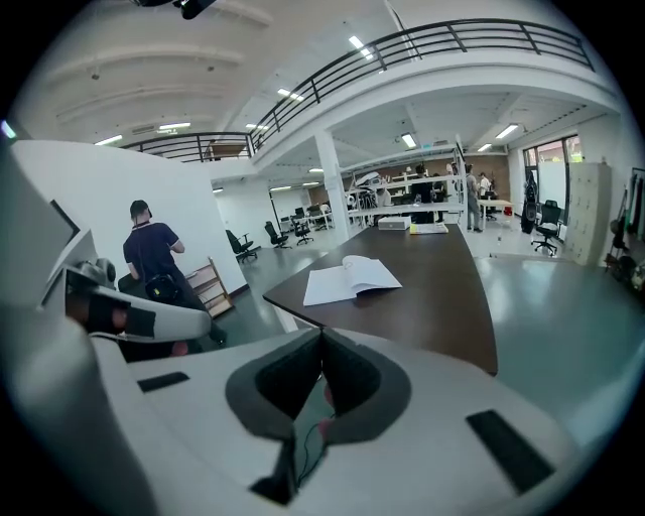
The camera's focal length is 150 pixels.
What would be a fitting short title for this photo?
Gripper in an Open Workspace
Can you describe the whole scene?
A gripper with dark jaws fills the foreground, facing a dark table that holds open white pages. A person in a dark top and cap stands to the left near a white wall, and office chairs, shelves and other people are visible farther back. A railed upper level curves overhead in the bright, high-ceilinged room.
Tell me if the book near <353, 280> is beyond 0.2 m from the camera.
Yes.
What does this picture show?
A wide-angle view past a gripper shows a dark table with open white pages on it in a large, bright indoor workspace.
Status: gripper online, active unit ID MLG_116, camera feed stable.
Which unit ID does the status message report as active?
MLG_116
